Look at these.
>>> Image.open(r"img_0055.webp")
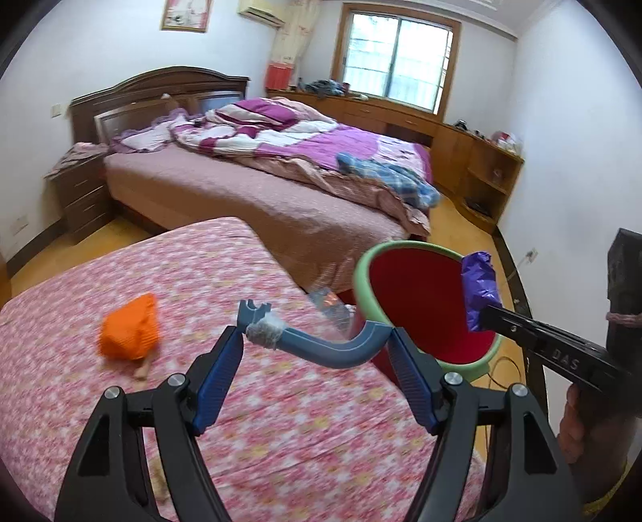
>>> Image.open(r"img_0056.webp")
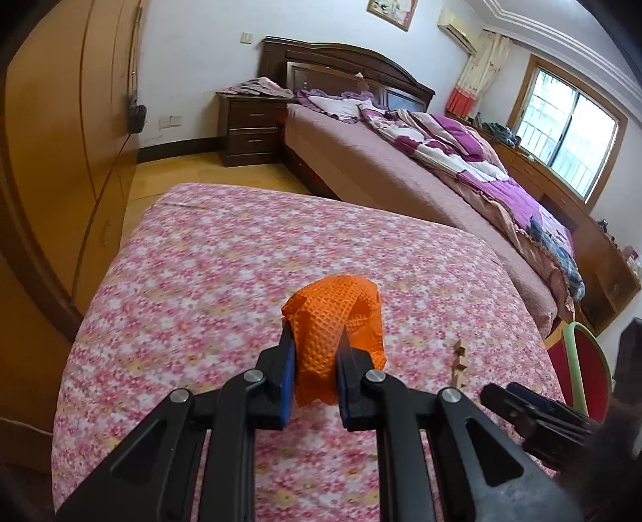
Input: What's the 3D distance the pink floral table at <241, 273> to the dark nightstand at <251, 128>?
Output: 1.560 meters
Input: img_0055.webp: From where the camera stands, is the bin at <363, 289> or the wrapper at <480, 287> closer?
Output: the wrapper
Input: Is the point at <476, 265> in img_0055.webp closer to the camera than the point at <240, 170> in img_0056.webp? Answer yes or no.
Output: yes
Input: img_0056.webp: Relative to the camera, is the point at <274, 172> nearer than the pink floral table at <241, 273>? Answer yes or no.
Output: no
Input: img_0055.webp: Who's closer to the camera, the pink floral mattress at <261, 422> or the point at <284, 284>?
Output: the pink floral mattress at <261, 422>
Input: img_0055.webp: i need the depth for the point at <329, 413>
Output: 0.196 meters
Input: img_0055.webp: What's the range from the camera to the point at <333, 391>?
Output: 0.213 meters
